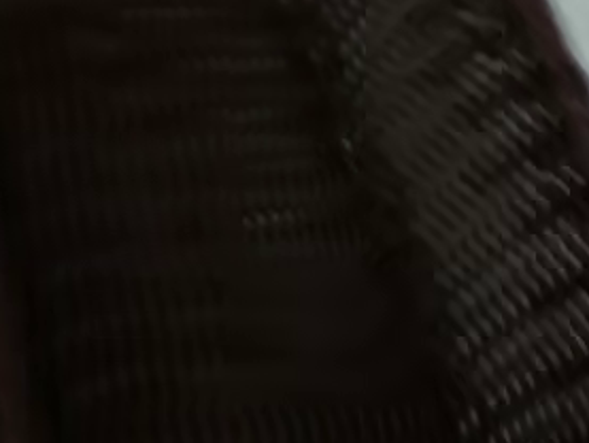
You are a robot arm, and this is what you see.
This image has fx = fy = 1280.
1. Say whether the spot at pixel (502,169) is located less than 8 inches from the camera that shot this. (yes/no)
no
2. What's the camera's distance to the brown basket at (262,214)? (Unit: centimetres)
Its depth is about 43.7 centimetres.
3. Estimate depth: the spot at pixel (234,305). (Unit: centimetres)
It's roughly 41.4 centimetres from the lens.
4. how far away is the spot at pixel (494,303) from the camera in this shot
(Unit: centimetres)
Depth: 41.9 centimetres.
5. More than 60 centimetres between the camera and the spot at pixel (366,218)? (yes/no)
no
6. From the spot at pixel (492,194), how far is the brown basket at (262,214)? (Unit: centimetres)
About 7.8 centimetres, straight-line.
